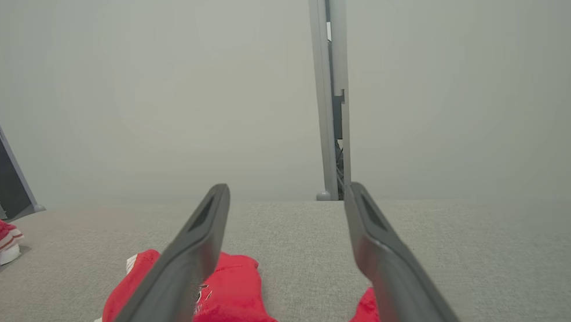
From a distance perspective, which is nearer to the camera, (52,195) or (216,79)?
(216,79)

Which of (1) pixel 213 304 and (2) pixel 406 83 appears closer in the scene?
(1) pixel 213 304

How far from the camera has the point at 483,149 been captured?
64.7 cm

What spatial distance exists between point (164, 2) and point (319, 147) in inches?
19.00

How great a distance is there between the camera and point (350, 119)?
2.228 ft

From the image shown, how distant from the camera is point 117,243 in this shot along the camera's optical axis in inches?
15.35

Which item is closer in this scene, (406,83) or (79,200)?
(406,83)

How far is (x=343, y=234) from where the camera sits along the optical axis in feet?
1.160

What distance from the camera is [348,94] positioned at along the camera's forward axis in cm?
65.8

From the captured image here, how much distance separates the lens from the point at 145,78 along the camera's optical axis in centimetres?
70.2

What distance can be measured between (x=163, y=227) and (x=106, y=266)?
0.094 metres

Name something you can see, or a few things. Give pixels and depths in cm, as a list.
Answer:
- garment [237, 311]: 22.4 cm

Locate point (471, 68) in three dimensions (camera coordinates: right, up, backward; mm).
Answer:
(386, 193, -592)

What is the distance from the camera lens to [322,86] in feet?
2.151

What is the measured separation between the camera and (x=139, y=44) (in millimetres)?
675

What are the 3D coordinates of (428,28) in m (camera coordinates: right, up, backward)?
(0.290, 0.268, -0.580)

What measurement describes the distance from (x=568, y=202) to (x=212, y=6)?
71.8cm

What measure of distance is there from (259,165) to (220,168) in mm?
106
